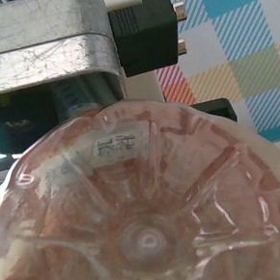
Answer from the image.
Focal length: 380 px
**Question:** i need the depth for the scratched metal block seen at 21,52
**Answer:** 8.5 cm or so.

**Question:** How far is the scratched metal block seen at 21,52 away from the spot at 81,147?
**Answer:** It's about 2.7 cm.

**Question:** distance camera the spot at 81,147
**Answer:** Its depth is about 7.7 cm.

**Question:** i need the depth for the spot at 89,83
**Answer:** Looks like 8.8 cm.

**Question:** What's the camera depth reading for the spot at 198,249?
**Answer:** Close to 6.9 cm.

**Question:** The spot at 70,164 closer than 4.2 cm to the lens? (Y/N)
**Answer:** N

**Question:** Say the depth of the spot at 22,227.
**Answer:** 7.1 cm.

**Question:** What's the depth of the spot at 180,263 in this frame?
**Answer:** It's roughly 6.9 cm from the lens.

